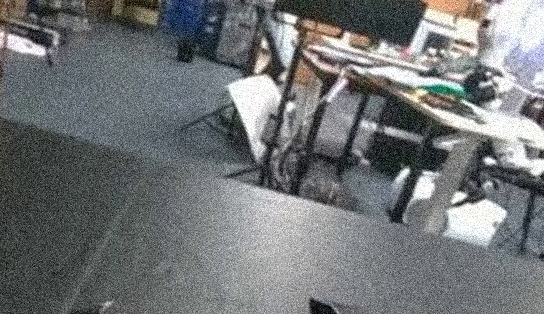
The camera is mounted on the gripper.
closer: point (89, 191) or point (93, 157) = point (89, 191)
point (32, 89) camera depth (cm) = 343
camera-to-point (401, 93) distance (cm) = 176
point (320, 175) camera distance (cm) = 322
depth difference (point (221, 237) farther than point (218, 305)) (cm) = 10
